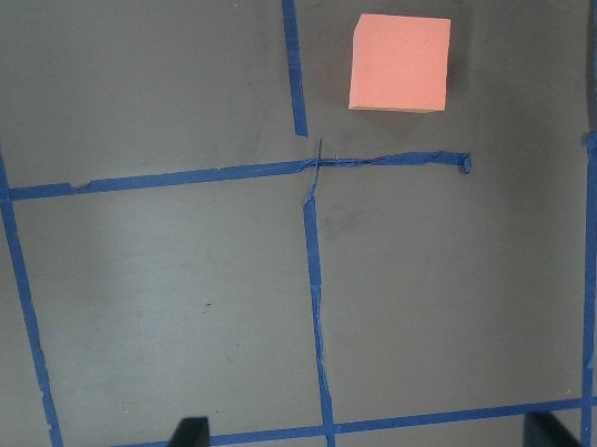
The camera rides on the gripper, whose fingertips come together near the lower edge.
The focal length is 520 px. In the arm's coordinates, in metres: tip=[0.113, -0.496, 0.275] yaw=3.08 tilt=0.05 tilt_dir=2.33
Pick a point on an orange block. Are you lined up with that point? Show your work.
Orange block: at (401, 51)
Where the gripper would land: (328, 263)
Offset right in the image ≈ 0.049 m
Offset up in the image ≈ 0.156 m
Image right, in the arm's axes = (cos(yaw), sin(yaw)) = (cos(3.08), sin(3.08)) = (-0.998, 0.062)
Image up, in the arm's axes = (-sin(yaw), cos(yaw)) = (-0.062, -0.998)
Move = offset right × image right + offset up × image up = 0.049 × (-0.998, 0.062) + 0.156 × (-0.062, -0.998) = (-0.059, -0.153) m
Goal = tip + move = (0.113, -0.496) + (-0.059, -0.153) = (0.054, -0.649) m
Length of the move = √((-0.059)² + (-0.153)²) = 0.164 m
Lined up (within 0.02 m)? 0.164 ≥ 0.02, so no
